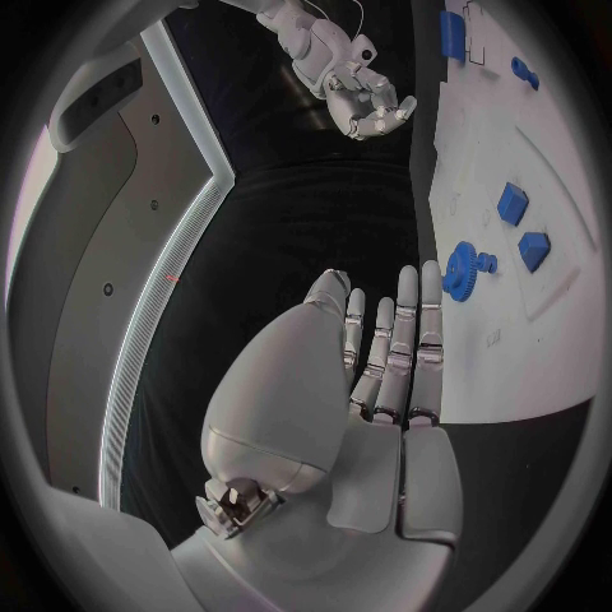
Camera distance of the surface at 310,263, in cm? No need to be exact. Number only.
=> 77
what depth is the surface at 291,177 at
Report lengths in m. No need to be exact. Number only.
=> 1.12
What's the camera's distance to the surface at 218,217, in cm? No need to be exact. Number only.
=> 127
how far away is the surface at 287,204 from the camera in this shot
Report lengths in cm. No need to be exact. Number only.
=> 100
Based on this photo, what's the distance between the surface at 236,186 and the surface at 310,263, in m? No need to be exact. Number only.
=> 1.21
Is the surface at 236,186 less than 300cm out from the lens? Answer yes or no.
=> yes
